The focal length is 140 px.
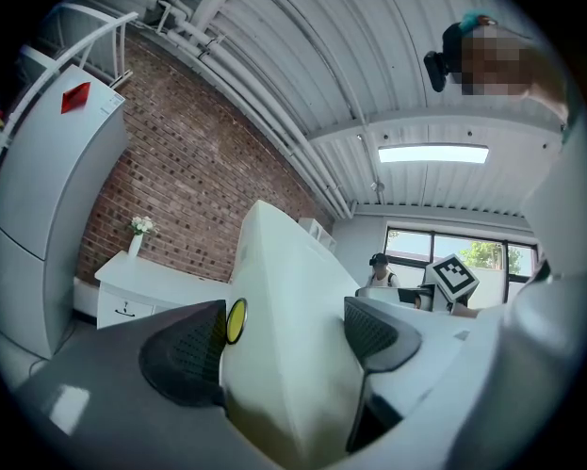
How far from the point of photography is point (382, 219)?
261.0 centimetres

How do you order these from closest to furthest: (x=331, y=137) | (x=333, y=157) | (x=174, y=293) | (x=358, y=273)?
(x=174, y=293) → (x=331, y=137) → (x=333, y=157) → (x=358, y=273)

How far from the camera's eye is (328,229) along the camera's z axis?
9.988 ft

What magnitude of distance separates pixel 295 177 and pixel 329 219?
132.4 centimetres

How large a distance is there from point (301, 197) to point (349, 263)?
156.2 centimetres

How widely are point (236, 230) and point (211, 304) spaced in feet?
4.980

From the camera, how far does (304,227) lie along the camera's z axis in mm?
2058

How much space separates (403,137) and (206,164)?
2227mm

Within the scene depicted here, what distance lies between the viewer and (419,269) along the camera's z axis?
6.910ft

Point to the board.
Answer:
(293, 343)

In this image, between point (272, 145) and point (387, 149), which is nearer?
point (387, 149)

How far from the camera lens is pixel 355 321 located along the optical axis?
0.095 meters

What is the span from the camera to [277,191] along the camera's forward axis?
1.869 meters

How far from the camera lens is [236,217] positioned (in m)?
1.483

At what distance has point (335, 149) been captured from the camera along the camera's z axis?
73.80 inches

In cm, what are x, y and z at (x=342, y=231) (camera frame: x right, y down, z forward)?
(106.4, -8.1, 300.3)

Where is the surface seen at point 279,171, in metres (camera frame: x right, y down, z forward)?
(-0.193, -0.872, 1.855)

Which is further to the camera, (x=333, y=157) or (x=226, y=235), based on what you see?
(x=333, y=157)
